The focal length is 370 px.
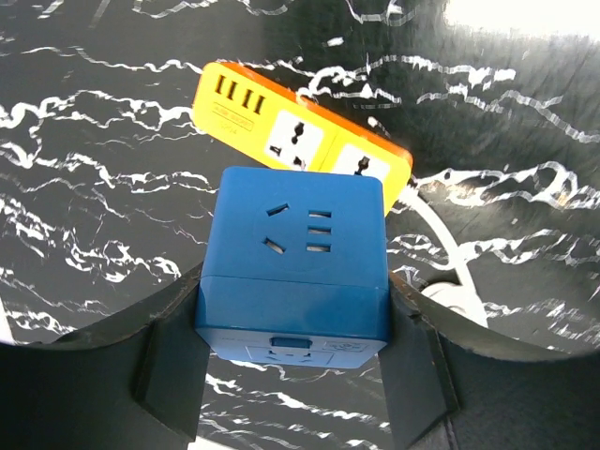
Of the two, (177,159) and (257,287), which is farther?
(177,159)

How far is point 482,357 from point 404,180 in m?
0.188

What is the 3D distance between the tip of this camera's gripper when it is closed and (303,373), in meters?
0.254

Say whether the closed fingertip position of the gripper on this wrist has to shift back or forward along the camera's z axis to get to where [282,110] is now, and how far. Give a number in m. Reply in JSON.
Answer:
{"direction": "forward", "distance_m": 0.096}

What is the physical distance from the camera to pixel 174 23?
27.4 centimetres

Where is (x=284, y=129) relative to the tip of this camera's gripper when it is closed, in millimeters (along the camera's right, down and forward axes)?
(-10, -87, 100)

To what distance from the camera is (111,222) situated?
1.208 ft

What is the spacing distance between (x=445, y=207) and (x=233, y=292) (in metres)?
0.205

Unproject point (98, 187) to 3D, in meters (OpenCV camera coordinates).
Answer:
(-0.198, -0.041, 0.355)

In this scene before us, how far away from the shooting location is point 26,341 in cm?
49.2

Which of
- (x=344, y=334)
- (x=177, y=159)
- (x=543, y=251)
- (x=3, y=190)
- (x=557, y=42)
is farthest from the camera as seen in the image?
(x=3, y=190)

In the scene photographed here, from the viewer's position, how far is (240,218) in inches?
4.77

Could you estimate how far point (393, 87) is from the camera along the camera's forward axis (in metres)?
0.248

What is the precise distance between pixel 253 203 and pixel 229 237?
14 millimetres

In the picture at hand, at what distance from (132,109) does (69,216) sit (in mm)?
150

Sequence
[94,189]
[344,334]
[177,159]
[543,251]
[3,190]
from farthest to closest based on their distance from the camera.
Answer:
[3,190]
[94,189]
[177,159]
[543,251]
[344,334]

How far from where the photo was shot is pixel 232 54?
0.889 feet

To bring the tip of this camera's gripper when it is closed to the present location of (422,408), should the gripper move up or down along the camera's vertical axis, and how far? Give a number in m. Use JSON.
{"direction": "down", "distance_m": 0.025}

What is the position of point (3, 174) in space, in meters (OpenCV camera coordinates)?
(-0.320, -0.057, 0.388)

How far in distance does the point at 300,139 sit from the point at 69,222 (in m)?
0.286

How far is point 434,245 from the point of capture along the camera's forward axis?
281 mm

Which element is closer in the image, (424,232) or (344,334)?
(344,334)

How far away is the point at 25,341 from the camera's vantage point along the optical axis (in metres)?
0.493

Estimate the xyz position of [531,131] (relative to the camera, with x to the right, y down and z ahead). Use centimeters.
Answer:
(14.9, -6.3, 23.5)

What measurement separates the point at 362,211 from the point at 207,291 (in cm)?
5.6

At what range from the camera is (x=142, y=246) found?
0.368 metres

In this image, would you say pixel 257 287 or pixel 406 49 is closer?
pixel 257 287
